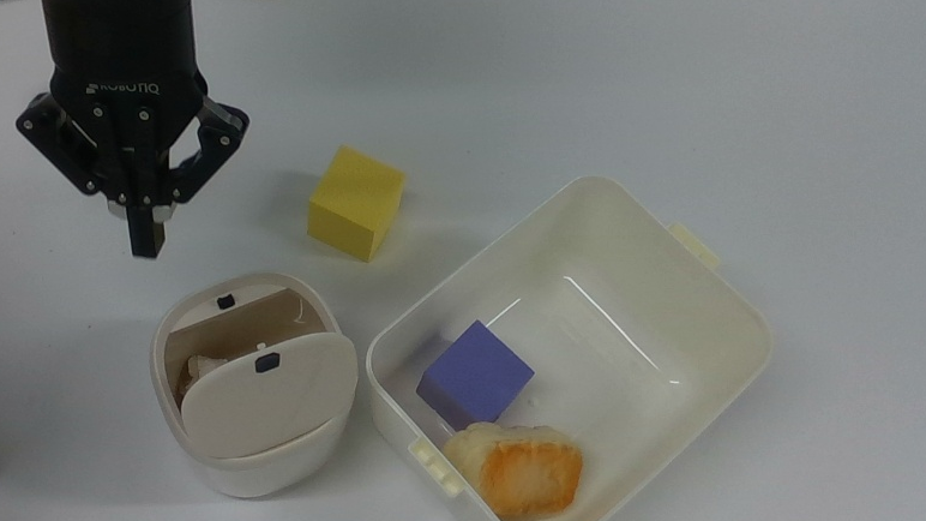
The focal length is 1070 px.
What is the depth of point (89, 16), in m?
0.514
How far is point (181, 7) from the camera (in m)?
0.535
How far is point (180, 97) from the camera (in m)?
0.563
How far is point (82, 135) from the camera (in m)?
0.611
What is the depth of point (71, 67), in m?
0.537
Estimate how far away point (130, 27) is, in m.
0.519
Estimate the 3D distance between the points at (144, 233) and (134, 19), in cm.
14.8
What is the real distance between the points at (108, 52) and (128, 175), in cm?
9.6
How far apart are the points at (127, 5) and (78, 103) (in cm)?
8.4
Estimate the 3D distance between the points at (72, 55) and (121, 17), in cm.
3.6
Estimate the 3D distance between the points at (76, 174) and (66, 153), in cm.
1.4
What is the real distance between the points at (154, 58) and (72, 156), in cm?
9.5
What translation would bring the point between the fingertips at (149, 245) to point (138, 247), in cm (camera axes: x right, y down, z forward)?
-0.4, 0.1, -1.2
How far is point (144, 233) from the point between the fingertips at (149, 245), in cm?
2.0
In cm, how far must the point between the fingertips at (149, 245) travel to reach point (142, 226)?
2.3
